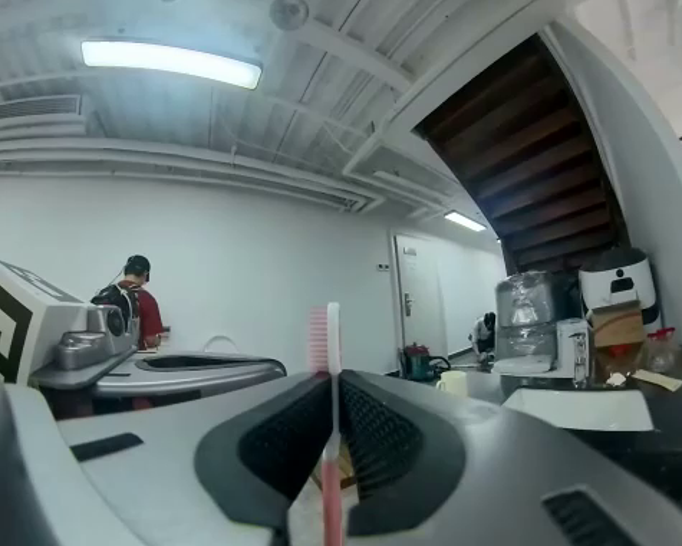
Input: What depth would a depth sensor at the camera report for the point at x=319, y=168? Roughly is fine. Reply in plain English.
Output: The range from the camera to the point at x=319, y=168 is 2.5 m.
Input: How much further from the camera does the point at x=392, y=240 appear to be than the cup at x=454, y=381? Roughly is fine. Reply in plain English.
Output: The additional distance from the camera to the point at x=392, y=240, beyond the cup at x=454, y=381, is 2.7 m.
Input: Which object lies further away from the lens, the point at x=497, y=165 or the point at x=346, y=180? Reply in plain English.
Output: Depth comparison of the point at x=497, y=165 and the point at x=346, y=180: the farther is the point at x=346, y=180.
Input: Which is nearer to us in this shot, the point at x=415, y=153 or the point at x=348, y=226? Reply in plain English.
Output: Looking at the point at x=415, y=153 and the point at x=348, y=226, what sits nearer the lens is the point at x=415, y=153.
Input: The point at x=435, y=176 — depth? Roughly is fine. Reply in plain English.
Output: Measured from the camera, the point at x=435, y=176 is 2.7 m away.
Input: Kindly provide the distance between the point at x=435, y=176 and the cup at x=454, y=381. Roughly is fine. Reply in plain English.
Output: A straight line from the point at x=435, y=176 to the cup at x=454, y=381 would be 2.9 m long.
Input: How far apart, point to point, are the point at x=497, y=165 and the point at x=346, y=180? Roughly is fine. Reply in plain English.
Output: The straight-line distance between the point at x=497, y=165 and the point at x=346, y=180 is 1.7 m.
